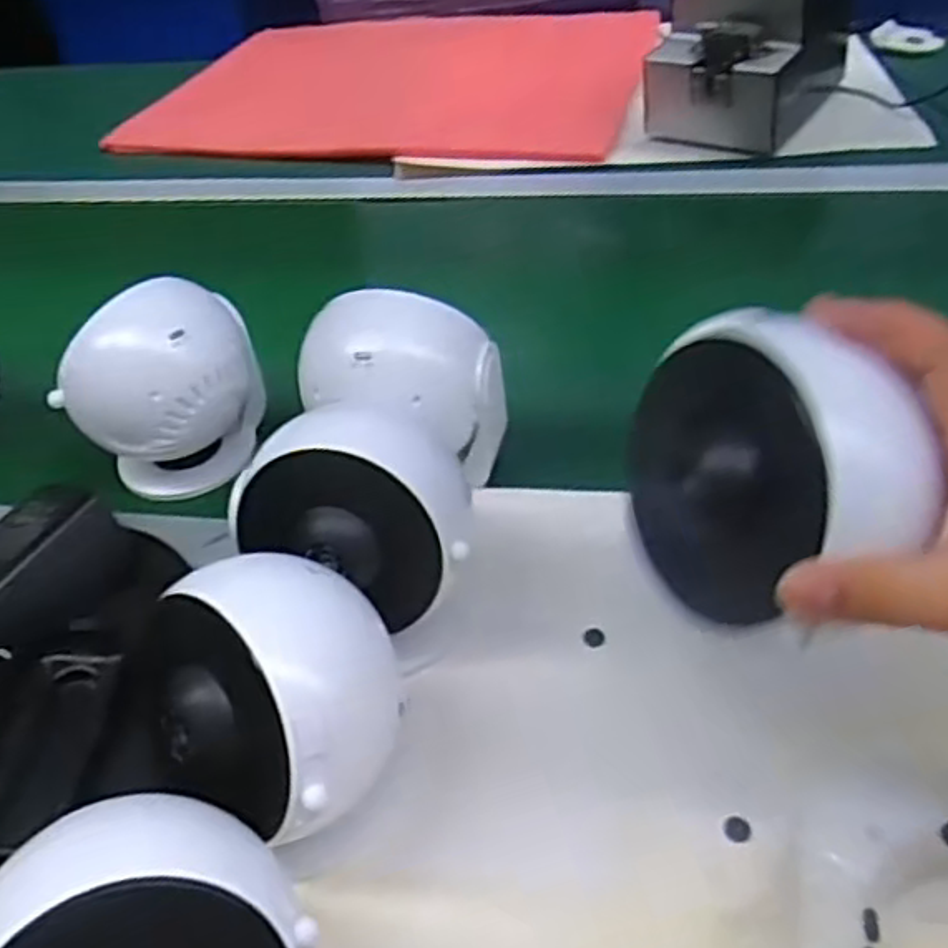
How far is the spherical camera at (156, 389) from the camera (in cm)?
58.3
